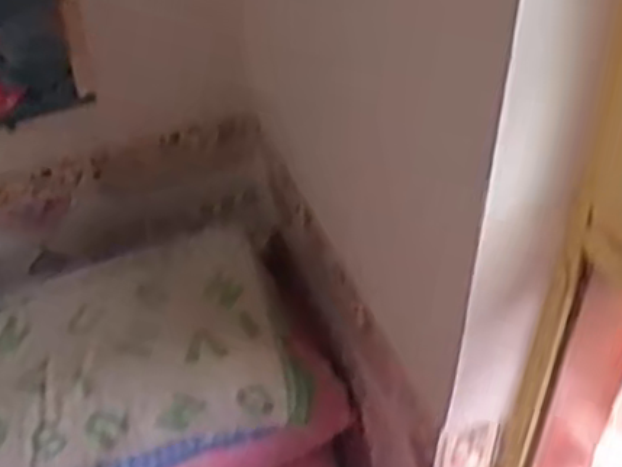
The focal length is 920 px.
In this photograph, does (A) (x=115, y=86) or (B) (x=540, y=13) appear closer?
(B) (x=540, y=13)

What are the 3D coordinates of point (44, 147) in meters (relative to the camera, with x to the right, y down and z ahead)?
(-0.400, -0.129, 1.344)

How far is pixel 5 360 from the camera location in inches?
49.81

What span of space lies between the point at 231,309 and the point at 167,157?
33.0 centimetres

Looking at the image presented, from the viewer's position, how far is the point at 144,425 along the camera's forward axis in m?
1.217

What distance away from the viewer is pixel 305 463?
135.9 centimetres

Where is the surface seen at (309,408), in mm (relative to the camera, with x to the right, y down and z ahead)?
(-3, 239, 1264)

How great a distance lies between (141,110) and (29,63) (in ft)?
0.633

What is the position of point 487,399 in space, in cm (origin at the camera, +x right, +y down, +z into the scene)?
(18.8, 17.8, 101.2)

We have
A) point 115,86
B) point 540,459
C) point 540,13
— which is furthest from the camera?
point 115,86

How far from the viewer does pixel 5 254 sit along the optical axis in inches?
56.61

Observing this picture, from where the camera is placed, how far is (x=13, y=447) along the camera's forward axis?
121.6 cm

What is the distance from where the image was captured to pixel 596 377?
108.0 centimetres

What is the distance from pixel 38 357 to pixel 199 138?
434 millimetres

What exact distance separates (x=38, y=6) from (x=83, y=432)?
582 millimetres

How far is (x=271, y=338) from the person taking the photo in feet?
4.000

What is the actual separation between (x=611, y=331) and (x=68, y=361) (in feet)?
2.255

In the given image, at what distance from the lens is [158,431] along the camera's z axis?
47.76 inches

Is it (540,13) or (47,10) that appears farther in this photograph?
(47,10)

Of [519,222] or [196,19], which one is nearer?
[519,222]

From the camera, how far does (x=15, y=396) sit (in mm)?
1241

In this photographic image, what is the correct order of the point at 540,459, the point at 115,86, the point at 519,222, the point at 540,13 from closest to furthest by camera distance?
1. the point at 540,13
2. the point at 519,222
3. the point at 540,459
4. the point at 115,86

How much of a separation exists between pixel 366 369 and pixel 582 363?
0.875ft
